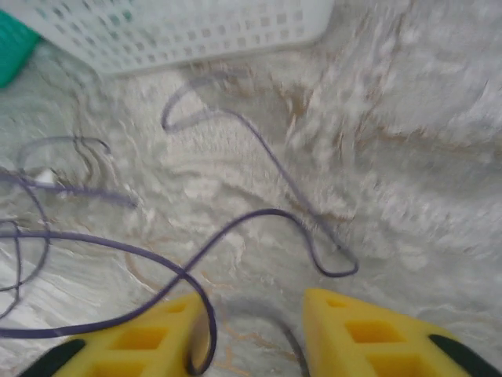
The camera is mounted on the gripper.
Say the gripper slides left. Does it end up farther from the white basket seen at (x=118, y=35)? Yes or no?

no

The white basket seen at (x=118, y=35) stays put; if you carried the teal basket seen at (x=18, y=38) there, would you move it right or left across the image?

right

Should the gripper move up or down in the image if it needs to get away from the teal basket seen at (x=18, y=38)?

down

